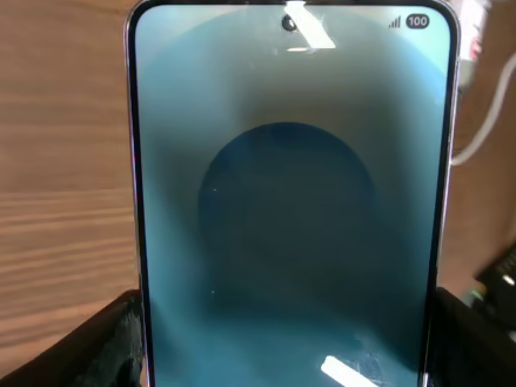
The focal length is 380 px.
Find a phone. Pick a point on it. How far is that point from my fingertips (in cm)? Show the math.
Where the fingertips would meet: pixel (281, 311), depth ≈ 9.5 cm
Phone: pixel (293, 88), depth ≈ 8.1 cm
Forward = object depth - fingertip depth = 8.1 - 9.5 = -1.4 cm
Right of the fingertips ≈ 0.3 cm
Down from the fingertips ≈ -5.2 cm
Straight-line distance = √(forward² + right² + down²) = √((-1.4)² + 0.3² + (-5.2)²) = 5.4 cm
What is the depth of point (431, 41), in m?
0.077
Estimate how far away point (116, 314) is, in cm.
7.9
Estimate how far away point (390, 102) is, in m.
0.081
